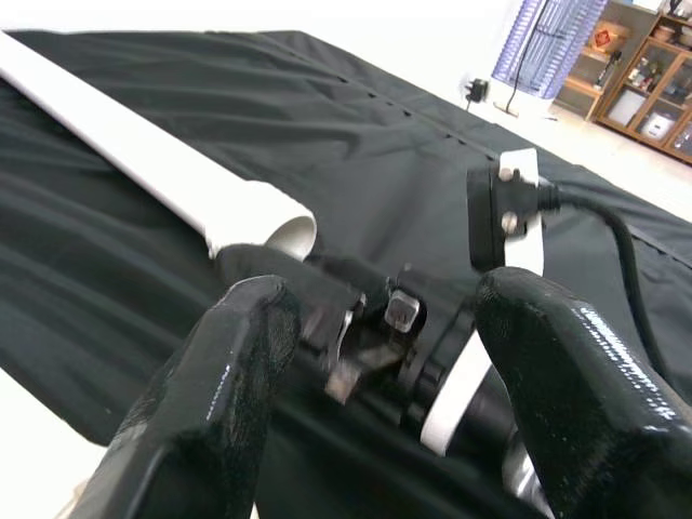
Estimate depth: the point at (548,337). Round it.

0.07 metres

distance from camera to the point at (424,484)? Round it.

0.17 metres

Tell me the depth offset from the point at (527,412) to the point at (110,358). Round it.

0.10 metres

Tell me whether the point at (74,486) is closer to the camera than the point at (328,79).

Yes

the depth at the point at (477,249)? Round it.

0.17 metres

